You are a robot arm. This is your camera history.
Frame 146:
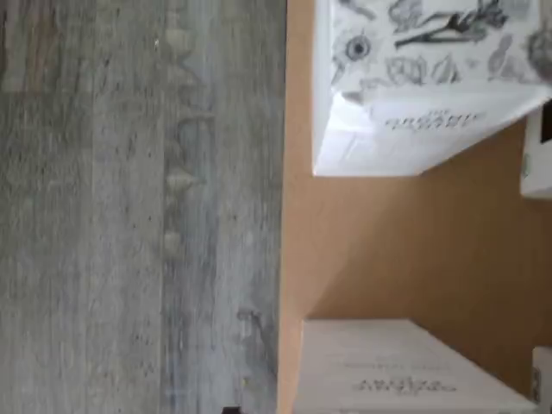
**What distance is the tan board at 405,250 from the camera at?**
around 0.322 m

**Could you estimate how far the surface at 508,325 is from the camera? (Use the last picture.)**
around 0.318 m

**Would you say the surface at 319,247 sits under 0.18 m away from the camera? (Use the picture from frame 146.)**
nope

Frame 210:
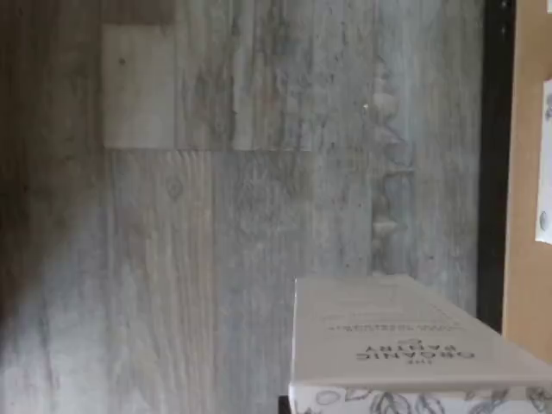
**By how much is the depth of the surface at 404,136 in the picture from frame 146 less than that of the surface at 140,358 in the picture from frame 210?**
0.288 m

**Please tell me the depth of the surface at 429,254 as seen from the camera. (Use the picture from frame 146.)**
around 0.322 m

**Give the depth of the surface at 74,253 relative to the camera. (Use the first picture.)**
around 0.395 m

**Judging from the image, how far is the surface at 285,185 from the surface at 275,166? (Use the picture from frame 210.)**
around 0.018 m

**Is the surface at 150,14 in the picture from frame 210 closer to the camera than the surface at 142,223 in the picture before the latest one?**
nope

